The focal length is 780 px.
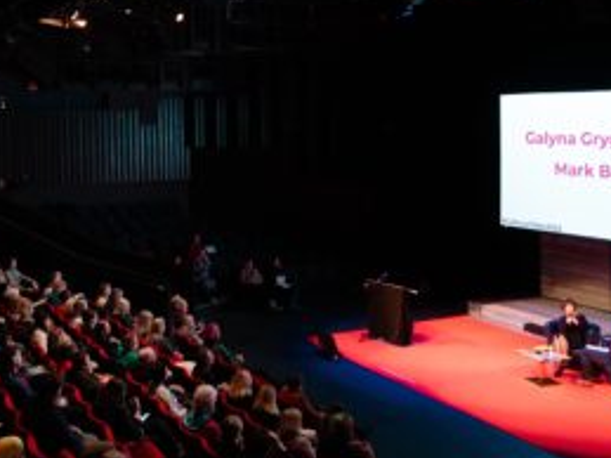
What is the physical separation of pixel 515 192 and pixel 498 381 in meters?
3.80

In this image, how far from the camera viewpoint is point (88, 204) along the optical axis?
20.9 m

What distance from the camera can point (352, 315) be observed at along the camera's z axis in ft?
47.1

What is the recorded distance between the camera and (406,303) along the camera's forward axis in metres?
12.1

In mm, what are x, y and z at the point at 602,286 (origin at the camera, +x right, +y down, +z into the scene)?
(4356, 804, 13132)

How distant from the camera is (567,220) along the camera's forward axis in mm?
12406

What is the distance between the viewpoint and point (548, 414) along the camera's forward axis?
9450mm

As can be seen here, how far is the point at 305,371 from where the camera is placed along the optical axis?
1104cm

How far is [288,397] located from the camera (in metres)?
7.36

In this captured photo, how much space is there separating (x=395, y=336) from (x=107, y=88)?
38.4ft

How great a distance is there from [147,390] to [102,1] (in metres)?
7.77

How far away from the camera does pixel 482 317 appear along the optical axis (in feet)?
45.6

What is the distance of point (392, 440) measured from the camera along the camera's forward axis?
8639 mm

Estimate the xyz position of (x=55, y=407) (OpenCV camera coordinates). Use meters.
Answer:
(-1.72, 1.22, 5.30)

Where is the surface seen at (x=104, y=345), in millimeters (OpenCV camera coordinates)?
(-2258, 1297, 8652)
